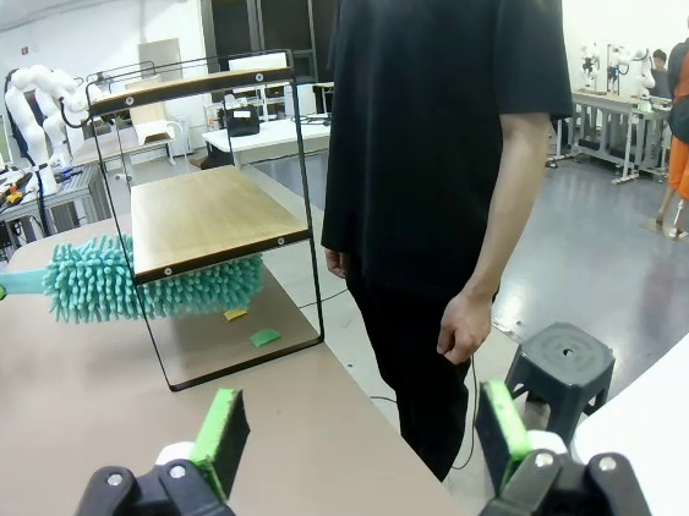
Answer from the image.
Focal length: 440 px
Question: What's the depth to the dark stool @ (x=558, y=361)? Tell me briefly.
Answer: 109.0 cm from the camera.

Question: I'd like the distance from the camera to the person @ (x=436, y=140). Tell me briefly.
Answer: The camera is 55.1 cm from the person @ (x=436, y=140).

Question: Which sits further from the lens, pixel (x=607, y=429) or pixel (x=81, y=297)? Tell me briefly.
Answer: Pixel (x=81, y=297) sits farther back.

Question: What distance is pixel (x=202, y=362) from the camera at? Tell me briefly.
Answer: Looks like 54.7 cm.

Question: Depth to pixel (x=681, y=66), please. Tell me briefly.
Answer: It's 209.8 cm away.

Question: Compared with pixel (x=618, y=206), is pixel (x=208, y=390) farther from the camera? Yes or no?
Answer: no

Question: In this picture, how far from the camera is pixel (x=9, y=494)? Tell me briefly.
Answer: Roughly 33.2 cm.

